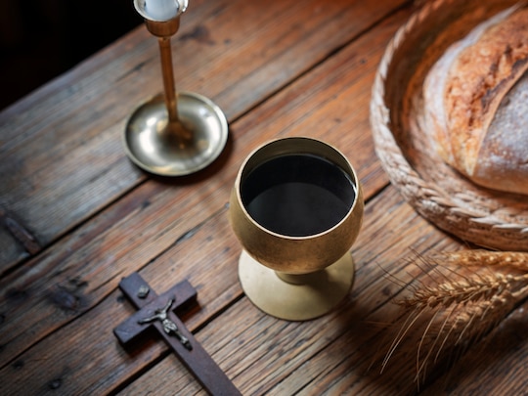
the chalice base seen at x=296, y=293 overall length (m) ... 0.075
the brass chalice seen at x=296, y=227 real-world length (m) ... 0.119
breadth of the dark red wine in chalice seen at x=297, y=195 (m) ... 0.075
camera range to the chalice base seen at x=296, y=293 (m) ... 0.776
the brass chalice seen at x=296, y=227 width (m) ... 0.083
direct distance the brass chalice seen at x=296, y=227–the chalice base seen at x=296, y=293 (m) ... 0.075
